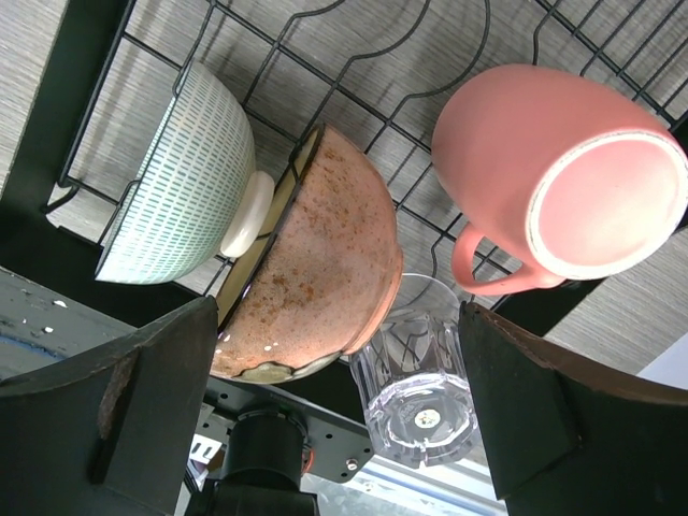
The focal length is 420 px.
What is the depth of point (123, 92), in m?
0.241
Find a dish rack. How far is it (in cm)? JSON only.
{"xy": [627, 45], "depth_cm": 22.8}
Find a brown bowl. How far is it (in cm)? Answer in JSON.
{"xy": [309, 295], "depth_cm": 16.7}
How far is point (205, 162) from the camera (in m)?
0.174
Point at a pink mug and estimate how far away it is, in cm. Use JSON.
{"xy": [560, 171], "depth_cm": 15.0}
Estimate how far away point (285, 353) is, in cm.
16.9
